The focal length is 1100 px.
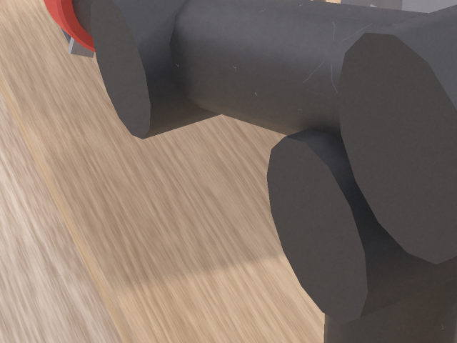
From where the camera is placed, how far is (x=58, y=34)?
963 millimetres

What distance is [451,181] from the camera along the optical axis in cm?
34.4

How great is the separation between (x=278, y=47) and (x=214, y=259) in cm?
29.3

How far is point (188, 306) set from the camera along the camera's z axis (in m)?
0.698

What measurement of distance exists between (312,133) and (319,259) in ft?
0.174

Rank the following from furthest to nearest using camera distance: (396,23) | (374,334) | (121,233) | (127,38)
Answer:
(121,233)
(127,38)
(374,334)
(396,23)

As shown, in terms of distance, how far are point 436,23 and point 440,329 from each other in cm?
17.4

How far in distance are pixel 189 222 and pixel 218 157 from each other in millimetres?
75

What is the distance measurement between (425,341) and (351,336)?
3.2 centimetres

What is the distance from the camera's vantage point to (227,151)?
0.824 meters

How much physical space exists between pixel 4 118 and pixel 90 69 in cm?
138.6

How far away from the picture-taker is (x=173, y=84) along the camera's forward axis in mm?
557

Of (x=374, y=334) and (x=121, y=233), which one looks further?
(x=121, y=233)

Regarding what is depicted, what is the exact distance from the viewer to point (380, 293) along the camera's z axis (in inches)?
16.90

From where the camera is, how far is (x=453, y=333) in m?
0.490

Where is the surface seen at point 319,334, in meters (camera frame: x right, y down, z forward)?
(0.056, 0.100, 0.676)

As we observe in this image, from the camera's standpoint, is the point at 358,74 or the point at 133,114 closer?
the point at 358,74

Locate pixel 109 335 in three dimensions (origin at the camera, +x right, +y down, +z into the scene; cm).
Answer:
(-19.1, 26.4, 177.6)

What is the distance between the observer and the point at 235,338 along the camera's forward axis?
0.675 m

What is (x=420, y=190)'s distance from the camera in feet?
1.192

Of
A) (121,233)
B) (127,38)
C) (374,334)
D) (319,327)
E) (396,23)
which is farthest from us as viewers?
(121,233)

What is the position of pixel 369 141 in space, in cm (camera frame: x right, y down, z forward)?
(4.9, -1.1, 38.5)
